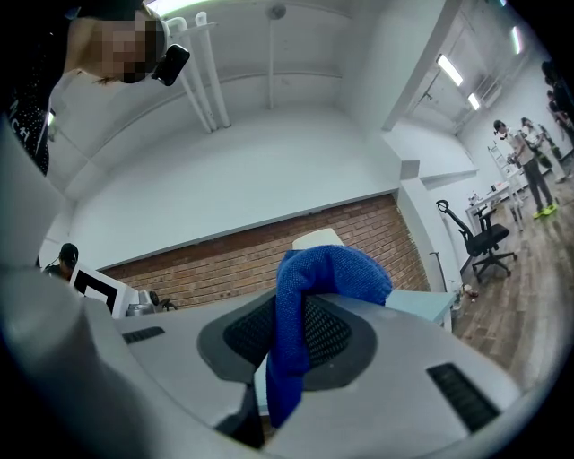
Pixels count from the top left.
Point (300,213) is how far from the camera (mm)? 1116 mm
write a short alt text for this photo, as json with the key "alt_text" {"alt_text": "fisheye view from a gripper in a bright white room with a brick wall section, with people standing and working nearby"}
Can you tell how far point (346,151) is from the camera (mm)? 1348 mm
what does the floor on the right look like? it's a greyish-brown floor with a wood plank pattern.
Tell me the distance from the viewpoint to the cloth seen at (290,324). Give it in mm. 85 mm
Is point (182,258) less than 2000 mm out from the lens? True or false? True
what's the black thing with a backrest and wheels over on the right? an office chair
